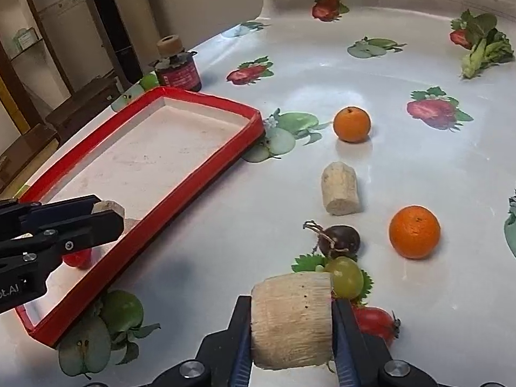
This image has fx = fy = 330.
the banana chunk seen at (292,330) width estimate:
26 mm.
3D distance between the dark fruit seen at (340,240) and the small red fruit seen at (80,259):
223 mm.
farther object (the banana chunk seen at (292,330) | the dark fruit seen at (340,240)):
The dark fruit.
